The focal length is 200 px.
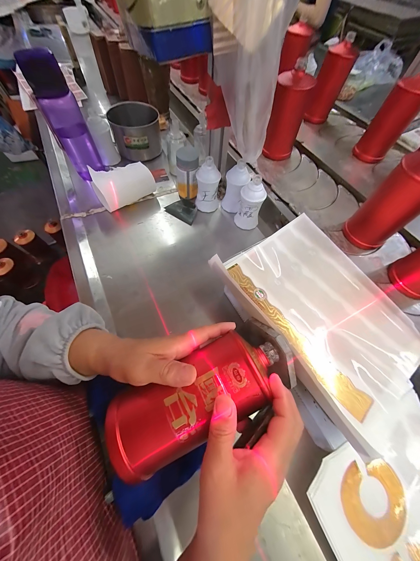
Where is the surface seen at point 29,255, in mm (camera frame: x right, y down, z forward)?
(-966, -132, 1050)

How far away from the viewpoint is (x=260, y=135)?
1.045ft

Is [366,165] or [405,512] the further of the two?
[366,165]

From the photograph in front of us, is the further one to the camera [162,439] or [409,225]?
[409,225]

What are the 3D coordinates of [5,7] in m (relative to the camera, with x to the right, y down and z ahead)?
(-1.131, -1.506, 1.083)

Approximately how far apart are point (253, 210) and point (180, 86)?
742mm

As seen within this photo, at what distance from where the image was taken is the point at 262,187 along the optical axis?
40.7 cm

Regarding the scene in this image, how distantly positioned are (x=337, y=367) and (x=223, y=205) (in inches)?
16.79

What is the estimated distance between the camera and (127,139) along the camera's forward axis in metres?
0.527

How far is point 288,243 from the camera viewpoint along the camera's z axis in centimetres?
38.9

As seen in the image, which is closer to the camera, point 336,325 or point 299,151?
point 336,325

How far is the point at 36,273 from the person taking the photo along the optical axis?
3.486 feet

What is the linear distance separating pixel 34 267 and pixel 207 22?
4.135 feet

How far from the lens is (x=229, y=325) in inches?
9.90

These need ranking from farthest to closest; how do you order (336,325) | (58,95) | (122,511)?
(58,95) > (336,325) > (122,511)

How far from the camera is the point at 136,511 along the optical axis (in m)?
0.214

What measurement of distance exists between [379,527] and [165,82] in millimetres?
1076

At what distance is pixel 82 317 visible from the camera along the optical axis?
0.884 feet

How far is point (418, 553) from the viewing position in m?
0.237

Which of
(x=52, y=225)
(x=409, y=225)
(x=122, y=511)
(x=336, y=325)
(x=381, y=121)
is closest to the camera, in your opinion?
(x=122, y=511)

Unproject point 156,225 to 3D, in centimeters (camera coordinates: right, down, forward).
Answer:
(-12.9, -13.3, 47.2)

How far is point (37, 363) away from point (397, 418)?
18.90 inches

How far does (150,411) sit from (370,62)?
1494 millimetres
